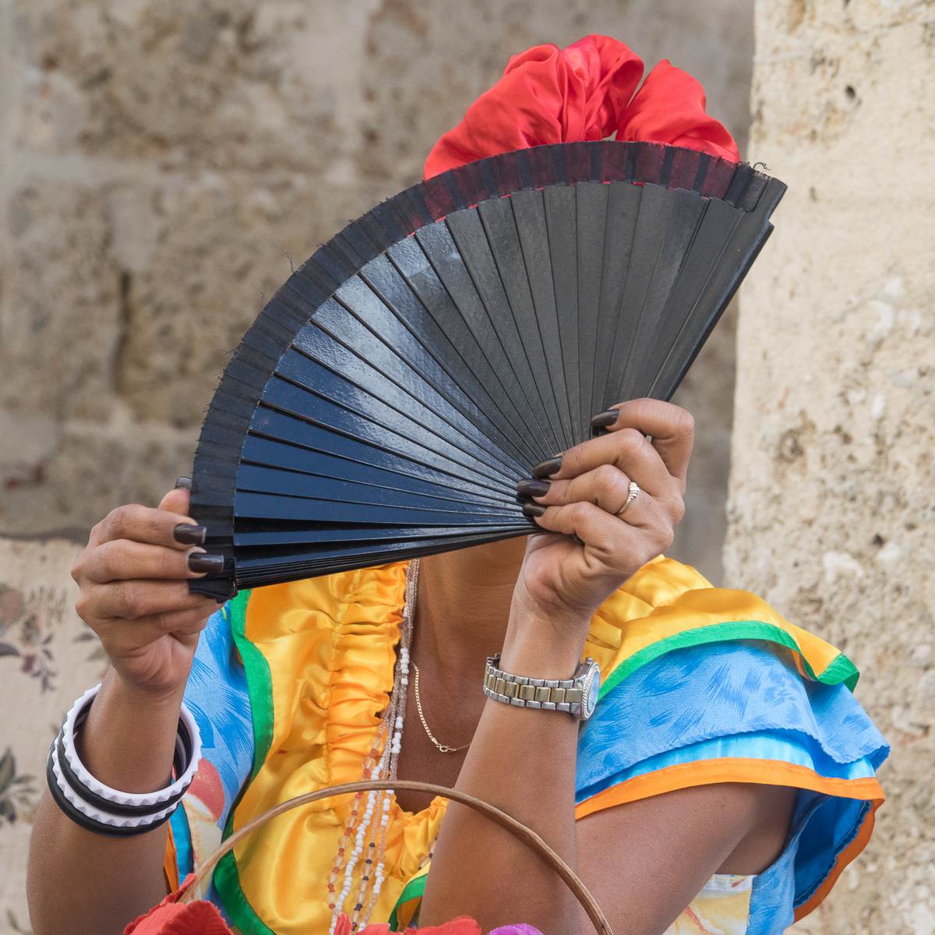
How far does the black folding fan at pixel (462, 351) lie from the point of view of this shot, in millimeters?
758 mm

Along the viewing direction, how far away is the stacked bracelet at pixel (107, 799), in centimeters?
77.5 cm

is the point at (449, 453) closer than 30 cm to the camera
no

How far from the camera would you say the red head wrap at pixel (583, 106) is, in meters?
0.842 m

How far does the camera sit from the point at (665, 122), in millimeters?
826 mm

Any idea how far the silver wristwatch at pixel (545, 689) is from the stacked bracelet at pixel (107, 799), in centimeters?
24.4 cm

